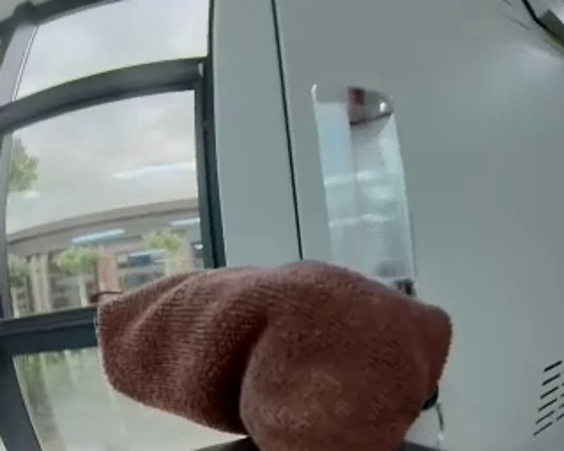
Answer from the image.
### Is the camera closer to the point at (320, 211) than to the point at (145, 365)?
No.

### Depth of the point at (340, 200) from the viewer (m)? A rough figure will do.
About 0.12 metres.

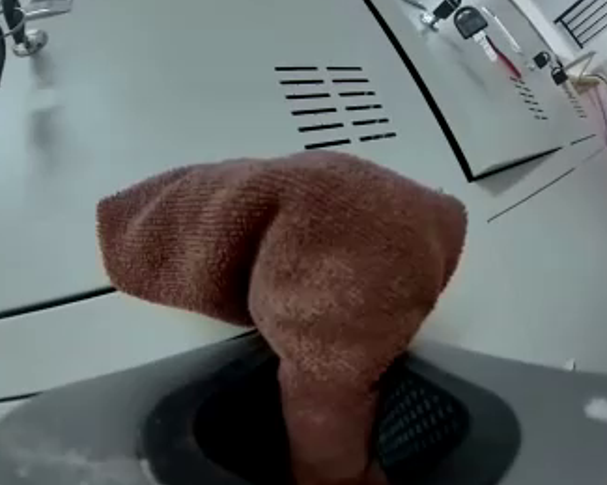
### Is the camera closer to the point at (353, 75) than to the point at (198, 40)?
No.

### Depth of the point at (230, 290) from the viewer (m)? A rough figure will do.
About 0.08 metres.

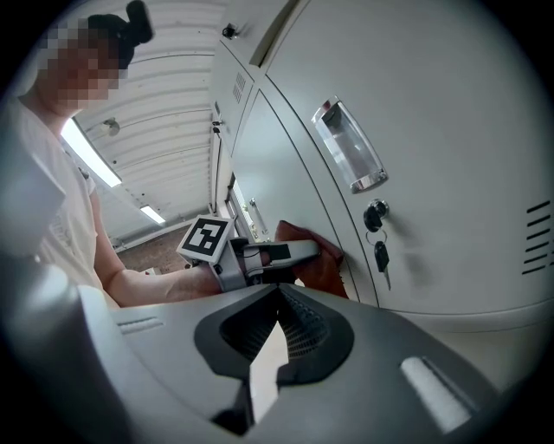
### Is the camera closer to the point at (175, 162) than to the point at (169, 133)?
No.

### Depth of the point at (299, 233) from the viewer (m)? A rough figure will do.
About 0.20 metres.

